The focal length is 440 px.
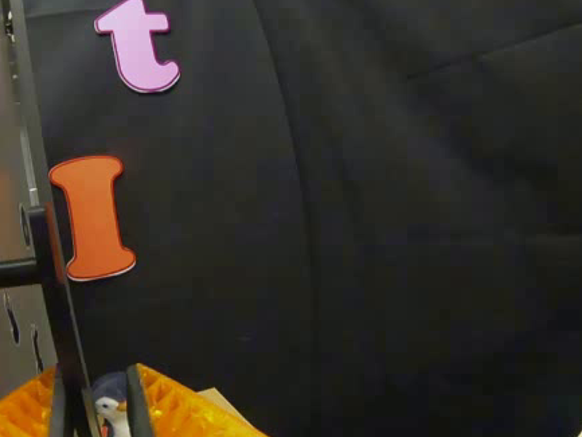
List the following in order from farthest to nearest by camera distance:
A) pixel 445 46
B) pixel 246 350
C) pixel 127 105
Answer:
pixel 246 350, pixel 127 105, pixel 445 46

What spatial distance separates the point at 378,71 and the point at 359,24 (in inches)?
4.59

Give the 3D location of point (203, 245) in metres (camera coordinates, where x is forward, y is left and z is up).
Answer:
(0.944, 0.188, -0.067)

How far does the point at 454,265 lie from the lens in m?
0.801

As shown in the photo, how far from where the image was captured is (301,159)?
1.042 metres

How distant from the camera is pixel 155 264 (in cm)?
89.8

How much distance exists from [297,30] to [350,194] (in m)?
0.434

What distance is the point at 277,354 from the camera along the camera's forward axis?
104.9 centimetres

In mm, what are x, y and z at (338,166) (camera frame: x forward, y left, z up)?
(971, -108, 127)

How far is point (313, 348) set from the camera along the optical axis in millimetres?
1103

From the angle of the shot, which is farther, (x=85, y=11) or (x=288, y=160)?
(x=288, y=160)

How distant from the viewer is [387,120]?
85.0 centimetres

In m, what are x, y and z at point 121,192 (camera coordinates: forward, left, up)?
(0.854, 0.345, 0.060)

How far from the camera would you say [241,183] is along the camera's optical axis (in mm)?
974

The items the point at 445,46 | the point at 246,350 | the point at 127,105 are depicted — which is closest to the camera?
the point at 445,46

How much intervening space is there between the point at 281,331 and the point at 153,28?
856mm

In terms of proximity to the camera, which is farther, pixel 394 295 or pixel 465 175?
pixel 394 295

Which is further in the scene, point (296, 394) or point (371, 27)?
point (296, 394)

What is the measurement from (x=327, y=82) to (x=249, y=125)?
21.1 centimetres

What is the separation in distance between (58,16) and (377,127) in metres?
0.721

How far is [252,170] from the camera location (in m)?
0.983

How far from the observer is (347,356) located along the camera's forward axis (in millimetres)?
1031

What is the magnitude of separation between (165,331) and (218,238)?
262 mm
